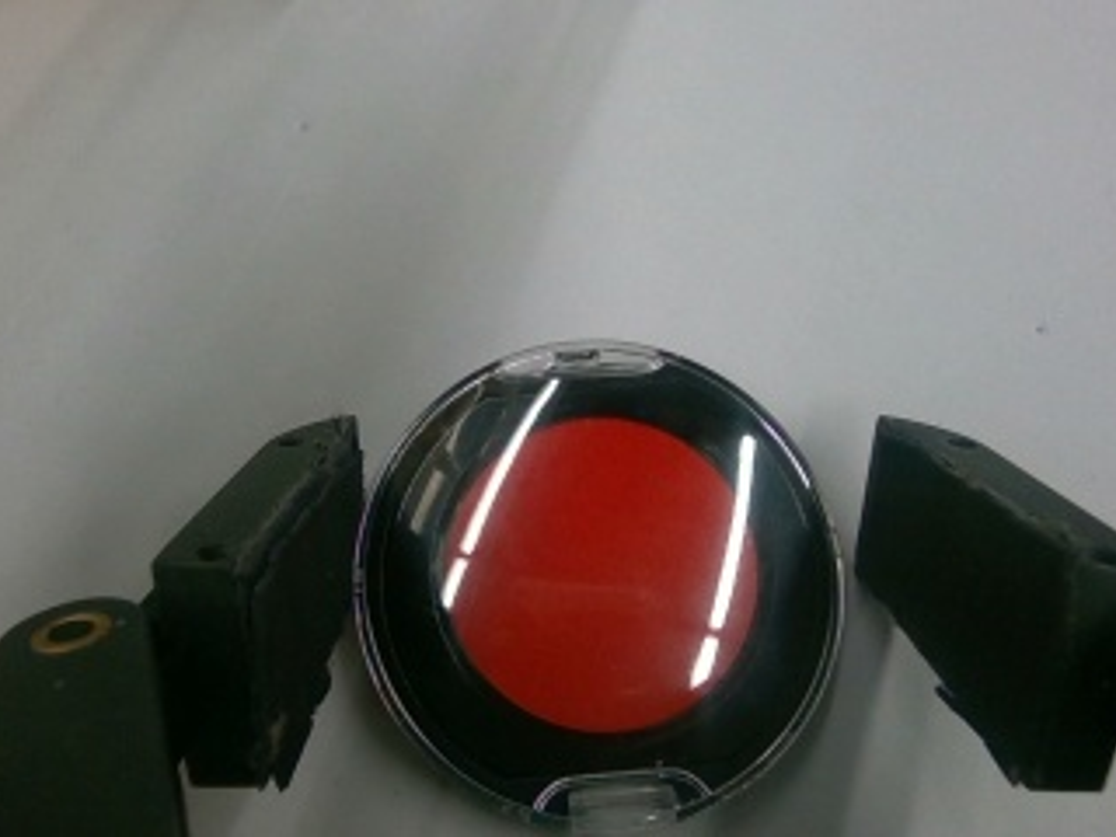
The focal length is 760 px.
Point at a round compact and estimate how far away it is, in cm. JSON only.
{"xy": [601, 556], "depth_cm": 8.5}
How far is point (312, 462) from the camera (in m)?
0.081
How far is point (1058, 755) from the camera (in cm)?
6.3
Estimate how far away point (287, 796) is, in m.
0.098
